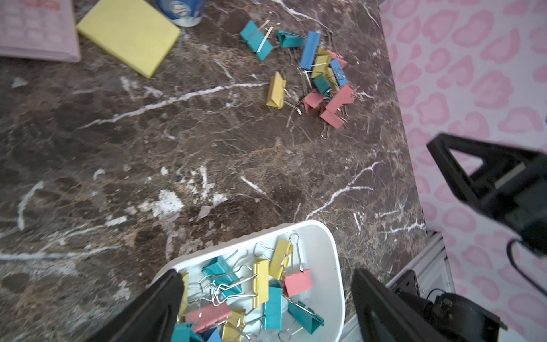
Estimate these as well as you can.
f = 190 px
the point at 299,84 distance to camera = 36.5 cm
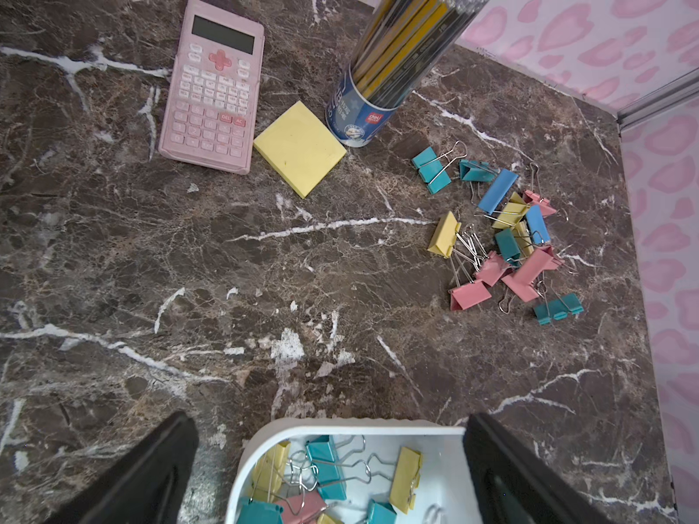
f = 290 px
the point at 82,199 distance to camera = 23.6 cm
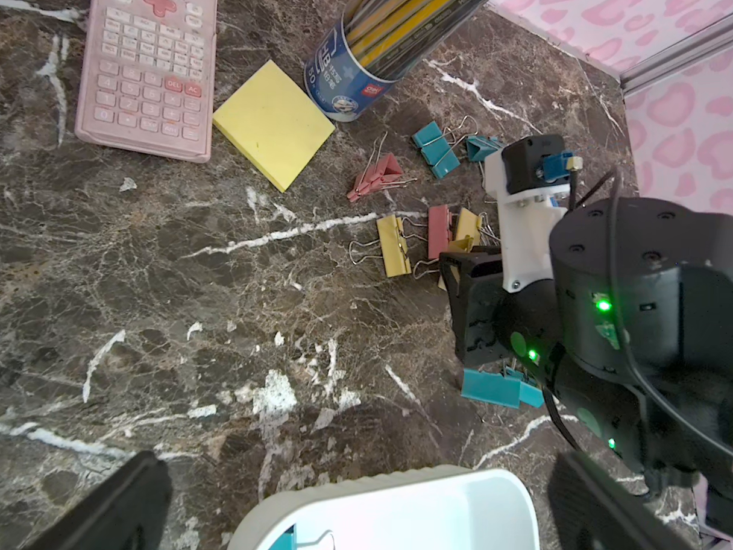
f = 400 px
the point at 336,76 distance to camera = 31.6 cm
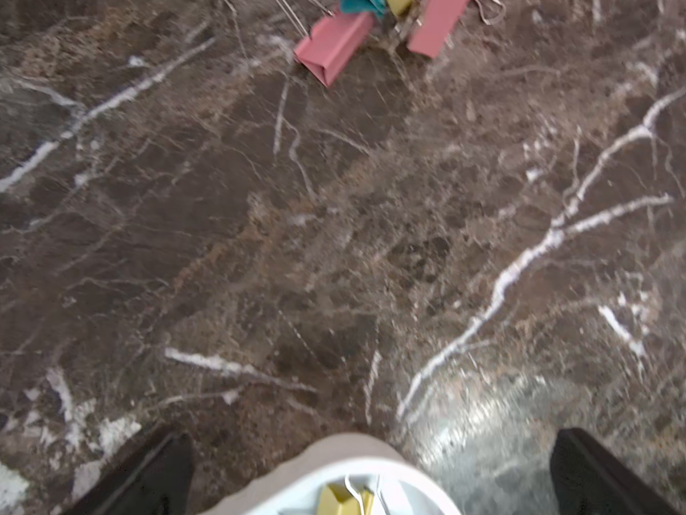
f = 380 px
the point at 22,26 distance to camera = 23.0 cm
